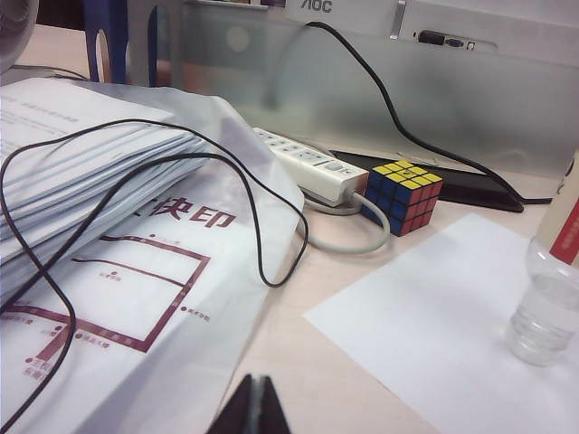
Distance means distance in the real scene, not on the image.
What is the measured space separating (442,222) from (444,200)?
63mm

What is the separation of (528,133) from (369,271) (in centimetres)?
41.3

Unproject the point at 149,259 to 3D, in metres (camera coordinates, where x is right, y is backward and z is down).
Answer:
(-0.112, -0.312, 0.031)

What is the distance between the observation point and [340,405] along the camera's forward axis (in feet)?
0.85

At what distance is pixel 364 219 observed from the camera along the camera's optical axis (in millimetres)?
466

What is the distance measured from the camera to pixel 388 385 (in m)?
0.28

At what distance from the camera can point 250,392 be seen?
89mm

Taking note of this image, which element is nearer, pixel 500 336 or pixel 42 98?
pixel 500 336

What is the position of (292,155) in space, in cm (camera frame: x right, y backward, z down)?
(-0.6, -49.6, -7.6)

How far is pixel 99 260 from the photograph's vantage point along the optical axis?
0.30 metres

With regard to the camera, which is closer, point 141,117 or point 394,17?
point 141,117

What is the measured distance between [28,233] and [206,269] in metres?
0.12

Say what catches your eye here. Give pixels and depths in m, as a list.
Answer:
- colored puzzle cube [404,193]: 0.423 m
- power strip [312,166]: 0.470 m

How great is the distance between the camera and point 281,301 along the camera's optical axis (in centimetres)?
33.5

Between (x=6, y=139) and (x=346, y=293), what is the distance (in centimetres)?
31.4

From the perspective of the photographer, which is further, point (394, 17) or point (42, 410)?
point (394, 17)

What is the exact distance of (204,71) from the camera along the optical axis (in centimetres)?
63.5

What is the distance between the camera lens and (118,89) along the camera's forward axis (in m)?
0.49
